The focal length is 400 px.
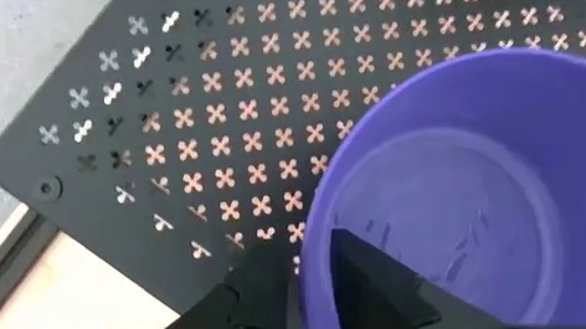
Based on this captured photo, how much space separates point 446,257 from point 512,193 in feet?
0.104

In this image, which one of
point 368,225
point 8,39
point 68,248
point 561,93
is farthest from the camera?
point 8,39

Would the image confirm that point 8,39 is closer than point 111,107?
No

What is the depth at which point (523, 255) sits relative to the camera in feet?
0.469

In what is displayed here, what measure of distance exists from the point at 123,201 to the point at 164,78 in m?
0.043

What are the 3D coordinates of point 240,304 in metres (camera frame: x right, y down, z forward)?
(-0.009, 0.023, 0.064)

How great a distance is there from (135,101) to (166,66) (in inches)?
0.60

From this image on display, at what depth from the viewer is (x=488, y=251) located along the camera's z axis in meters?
0.141

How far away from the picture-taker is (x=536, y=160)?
5.32 inches

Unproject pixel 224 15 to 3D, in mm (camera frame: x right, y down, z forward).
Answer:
(-23, -50, 135)

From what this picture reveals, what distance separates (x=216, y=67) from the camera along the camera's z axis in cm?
13.4

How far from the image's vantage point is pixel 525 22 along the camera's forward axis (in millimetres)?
157

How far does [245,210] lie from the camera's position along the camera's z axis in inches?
5.30

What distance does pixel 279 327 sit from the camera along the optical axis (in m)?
0.079

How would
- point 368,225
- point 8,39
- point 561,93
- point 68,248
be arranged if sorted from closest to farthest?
point 561,93 < point 368,225 < point 68,248 < point 8,39

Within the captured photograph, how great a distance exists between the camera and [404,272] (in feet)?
0.256

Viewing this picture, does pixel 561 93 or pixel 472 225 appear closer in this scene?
pixel 561 93

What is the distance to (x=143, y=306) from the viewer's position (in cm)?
25.5

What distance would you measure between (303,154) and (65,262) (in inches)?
7.82

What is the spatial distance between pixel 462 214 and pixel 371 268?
0.242ft

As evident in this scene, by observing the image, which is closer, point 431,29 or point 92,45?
point 92,45

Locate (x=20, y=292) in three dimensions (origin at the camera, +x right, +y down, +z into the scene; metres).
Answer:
(-0.175, 0.082, 0.244)

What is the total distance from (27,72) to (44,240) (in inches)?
37.38
